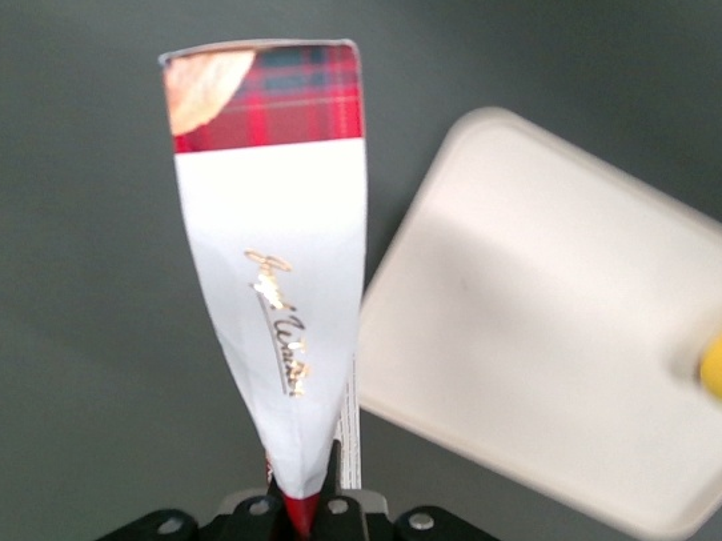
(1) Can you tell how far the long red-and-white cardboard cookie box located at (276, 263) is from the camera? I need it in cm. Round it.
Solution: 11
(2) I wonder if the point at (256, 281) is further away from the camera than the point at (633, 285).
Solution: No
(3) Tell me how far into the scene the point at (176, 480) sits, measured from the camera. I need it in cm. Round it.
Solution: 49
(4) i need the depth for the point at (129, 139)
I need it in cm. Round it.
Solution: 40
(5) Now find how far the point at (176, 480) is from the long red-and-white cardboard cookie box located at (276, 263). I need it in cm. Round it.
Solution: 46
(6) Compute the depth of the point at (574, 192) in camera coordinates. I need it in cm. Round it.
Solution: 40
